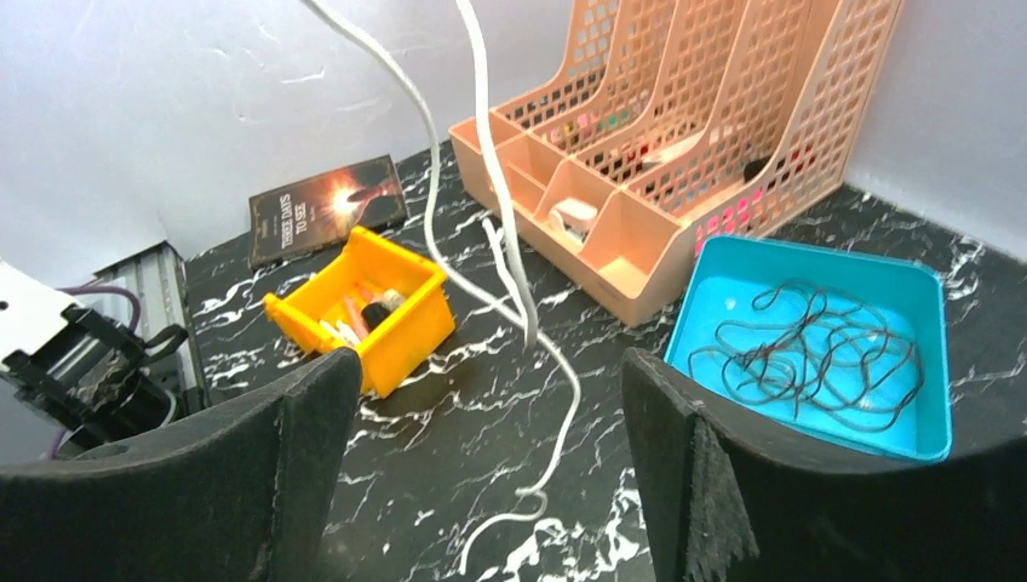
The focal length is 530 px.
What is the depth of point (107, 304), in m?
0.654
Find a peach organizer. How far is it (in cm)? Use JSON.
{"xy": [729, 124], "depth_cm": 55.1}
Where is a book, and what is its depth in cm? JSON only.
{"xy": [304, 215], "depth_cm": 70.4}
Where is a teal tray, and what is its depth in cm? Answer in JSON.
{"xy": [743, 267], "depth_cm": 50.2}
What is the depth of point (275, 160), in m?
0.732
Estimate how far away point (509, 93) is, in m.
0.858
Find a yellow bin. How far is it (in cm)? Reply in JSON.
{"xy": [376, 263], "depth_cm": 55.3}
